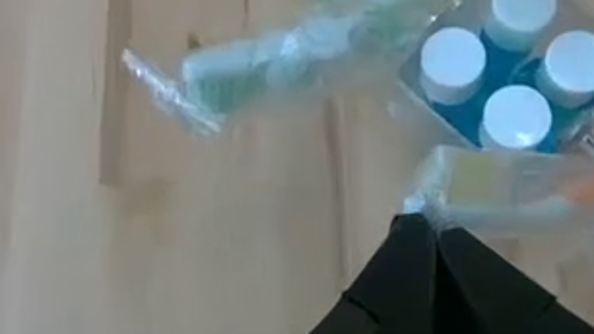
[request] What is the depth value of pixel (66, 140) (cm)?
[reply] Somewhere near 33.5 cm.
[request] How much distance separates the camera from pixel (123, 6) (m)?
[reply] 0.346 m or so.
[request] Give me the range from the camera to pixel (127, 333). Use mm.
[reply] The depth is 308 mm.
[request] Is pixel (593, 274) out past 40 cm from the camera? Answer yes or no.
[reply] No.
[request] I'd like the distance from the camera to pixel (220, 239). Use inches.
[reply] Pixel (220, 239) sits about 12.2 in away.
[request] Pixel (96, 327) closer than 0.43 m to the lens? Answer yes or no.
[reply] Yes.
